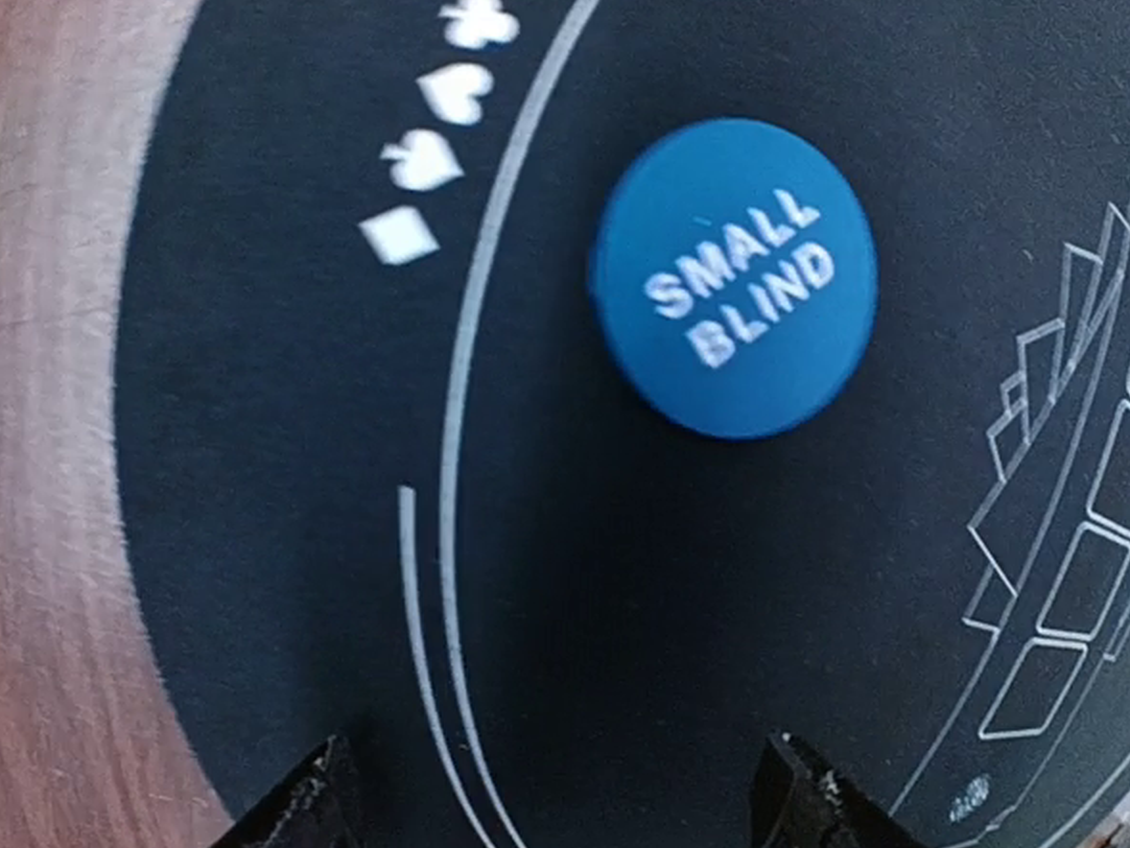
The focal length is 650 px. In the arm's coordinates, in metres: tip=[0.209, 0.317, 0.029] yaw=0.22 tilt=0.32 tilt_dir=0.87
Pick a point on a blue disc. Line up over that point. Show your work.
Blue disc: at (731, 282)
Where the gripper would land: (540, 725)
Offset right in the picture: about 0.030 m
Offset up in the picture: about 0.074 m
Picture right, in the arm's axes = (cos(yaw), sin(yaw)) = (cos(0.22), sin(0.22)) = (0.976, 0.218)
Picture up, in the arm's axes = (-sin(yaw), cos(yaw)) = (-0.218, 0.976)
Move = offset right * picture right + offset up * picture up = 0.030 * (0.976, 0.218) + 0.074 * (-0.218, 0.976) = (0.013, 0.079) m
Goal = tip + move = (0.209, 0.317) + (0.013, 0.079) = (0.222, 0.396) m
Length of the move = sqrt(0.013^2 + 0.079^2) = 0.080 m
Lined up before the move (within 0.02 m)? 0.080 >= 0.02, so no
